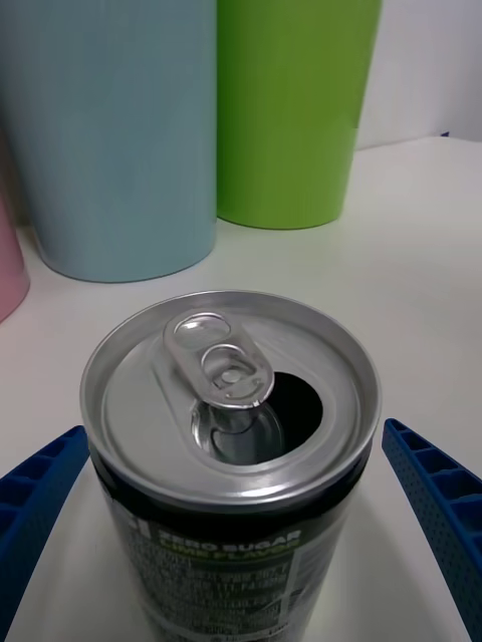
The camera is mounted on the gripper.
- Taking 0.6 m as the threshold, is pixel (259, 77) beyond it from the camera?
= no
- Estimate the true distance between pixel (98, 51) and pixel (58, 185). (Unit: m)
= 0.084
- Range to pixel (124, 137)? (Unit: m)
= 0.239
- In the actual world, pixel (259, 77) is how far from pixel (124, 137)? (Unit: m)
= 0.135
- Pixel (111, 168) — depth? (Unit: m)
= 0.248
